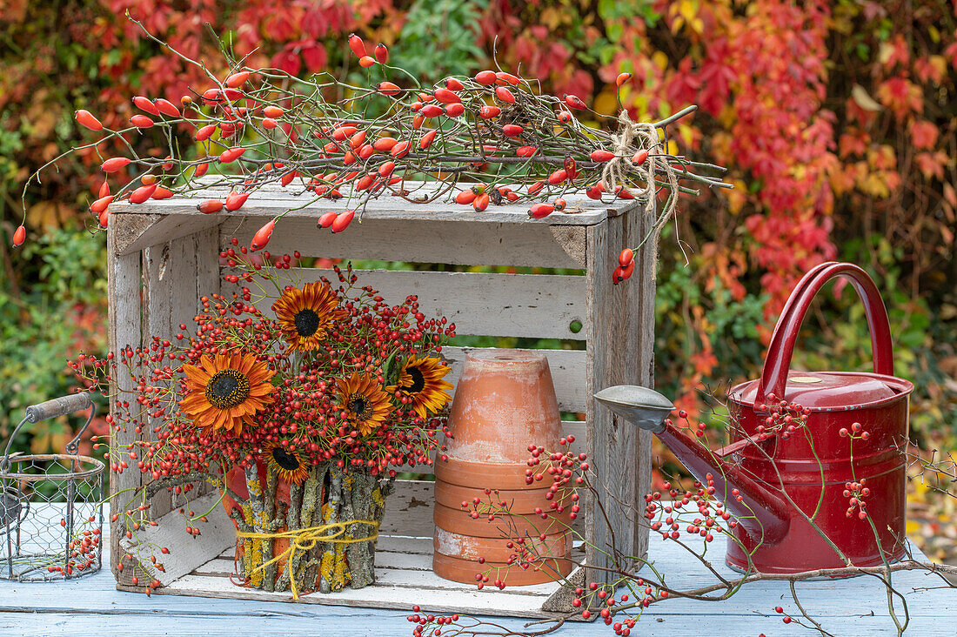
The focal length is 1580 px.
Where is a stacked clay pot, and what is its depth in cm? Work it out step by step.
Pixel: (499, 468)
Edges: (494, 580), (504, 350)
Apparent span = sqrt((504 - 494)**2 + (580 - 350)**2) = 230 px
Actual span ~ 22.3 cm
Depth = focal length * actual span / apparent span = 1580 * 22.3 / 230 = 153.2 cm
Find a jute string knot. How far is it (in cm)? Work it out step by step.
Pixel: (641, 171)
Edges: (622, 112), (652, 275)
Apparent span = sqrt((652 - 622)**2 + (275 - 112)**2) = 166 px
Actual span ~ 15.6 cm
Depth = focal length * actual span / apparent span = 1580 * 15.6 / 166 = 148.5 cm
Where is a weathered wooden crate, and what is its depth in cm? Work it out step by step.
Pixel: (471, 300)
Edges: (111, 350), (651, 361)
Apparent span = sqrt((651 - 111)**2 + (361 - 350)**2) = 540 px
Actual span ~ 54.6 cm
Depth = focal length * actual span / apparent span = 1580 * 54.6 / 540 = 159.8 cm
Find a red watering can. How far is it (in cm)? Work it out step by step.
Pixel: (805, 461)
Edges: (802, 570), (813, 268)
Apparent span = sqrt((813 - 802)**2 + (570 - 268)**2) = 302 px
Actual span ~ 28.6 cm
Depth = focal length * actual span / apparent span = 1580 * 28.6 / 302 = 149.6 cm
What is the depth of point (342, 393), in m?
1.477
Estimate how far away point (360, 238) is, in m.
1.694
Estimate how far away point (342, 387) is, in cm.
147.7
